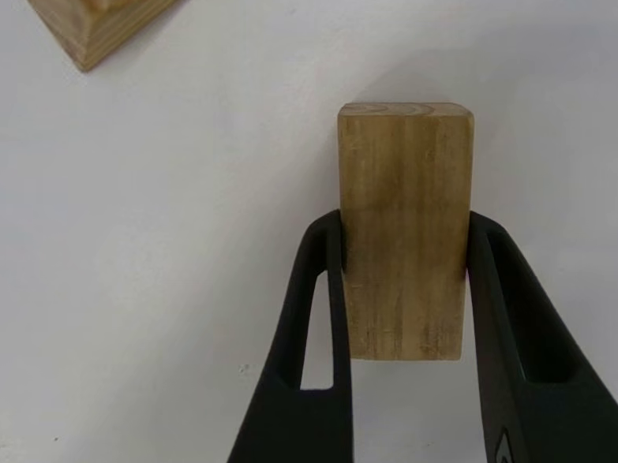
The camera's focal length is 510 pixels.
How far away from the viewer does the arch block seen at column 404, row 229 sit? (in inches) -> 4.4 in or so.
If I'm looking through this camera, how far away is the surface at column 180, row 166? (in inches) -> Estimated at 6.0 in.
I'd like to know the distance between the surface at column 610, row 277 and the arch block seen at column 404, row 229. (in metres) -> Around 0.071 m.
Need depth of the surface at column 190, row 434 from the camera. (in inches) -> That's 7.2 in.
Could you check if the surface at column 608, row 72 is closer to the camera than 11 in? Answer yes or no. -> yes
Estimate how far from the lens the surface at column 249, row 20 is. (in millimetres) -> 135 mm from the camera.
